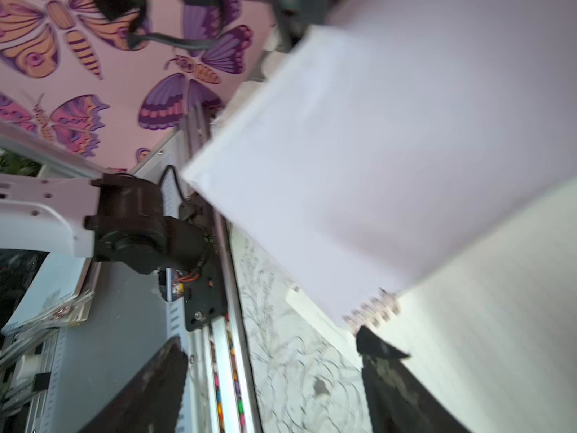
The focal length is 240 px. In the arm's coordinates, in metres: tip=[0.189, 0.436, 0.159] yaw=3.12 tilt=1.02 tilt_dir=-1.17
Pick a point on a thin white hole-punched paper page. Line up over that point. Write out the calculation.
Thin white hole-punched paper page: pixel (433, 109)
Spot straight below the gripper: (370, 342)
Offset right in the picture ≈ 0.077 m
Offset up in the picture ≈ 0.109 m
Picture right, in the arm's axes = (cos(yaw), sin(yaw)) = (cos(3.12), sin(3.12)) = (-1.000, 0.022)
Picture up, in the arm's axes = (-sin(yaw), cos(yaw)) = (-0.022, -1.000)
Move = offset right × picture right + offset up × picture up = 0.077 × (-1.000, 0.022) + 0.109 × (-0.022, -1.000) = (-0.079, -0.107) m
Target = tip + move = (0.189, 0.436) + (-0.079, -0.107) = (0.110, 0.329) m
Length of the move = √((-0.079)² + (-0.107)²) = 0.133 m
Lined up before moving (within 0.02 m)? 0.133 ≥ 0.02, so no
